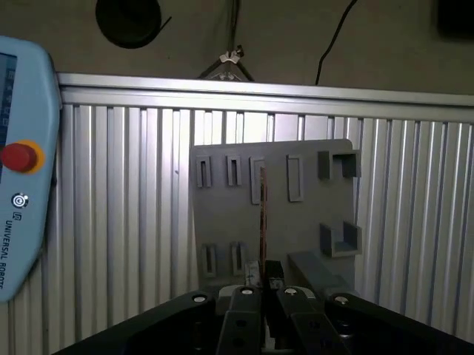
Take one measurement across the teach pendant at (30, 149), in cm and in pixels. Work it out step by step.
Real size ≈ 25.1 cm
Opposite edges: (30, 42), (30, 268)
Size in pixels = 268 - 42 = 226 px
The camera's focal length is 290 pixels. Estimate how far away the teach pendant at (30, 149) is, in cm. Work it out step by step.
Distance = focal length × real size / size in pixels = 290 × 25.1 / 226 = 32.2 cm
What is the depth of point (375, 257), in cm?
39.6
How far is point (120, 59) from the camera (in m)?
1.110
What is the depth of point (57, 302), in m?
0.364
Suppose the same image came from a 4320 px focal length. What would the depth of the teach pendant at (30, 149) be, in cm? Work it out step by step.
Distance = focal length × real size / size in pixels = 4320 × 25.1 / 226 = 479.8 cm
